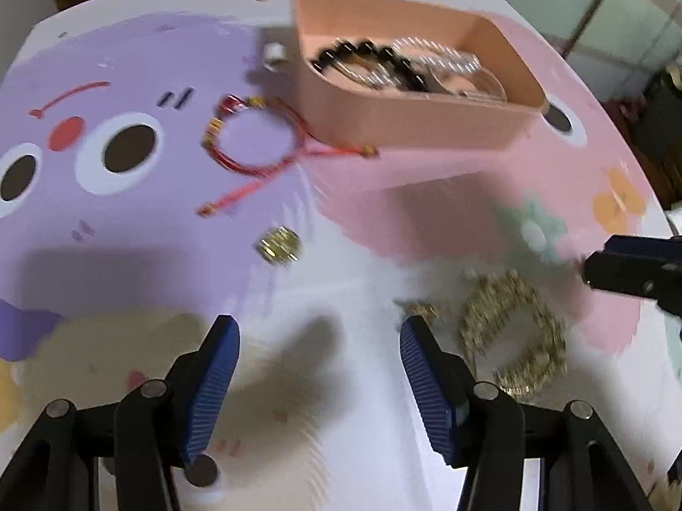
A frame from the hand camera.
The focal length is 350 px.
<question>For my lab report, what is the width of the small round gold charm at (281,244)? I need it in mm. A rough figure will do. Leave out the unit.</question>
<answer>20</answer>
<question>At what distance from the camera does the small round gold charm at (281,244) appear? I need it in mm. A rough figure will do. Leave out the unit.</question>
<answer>176</answer>
